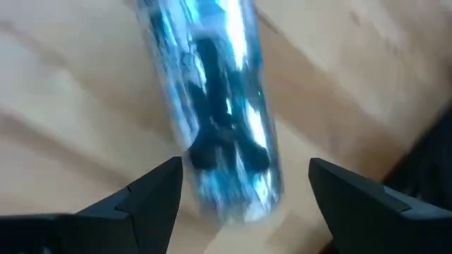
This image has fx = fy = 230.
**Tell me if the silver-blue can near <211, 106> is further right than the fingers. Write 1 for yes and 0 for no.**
0

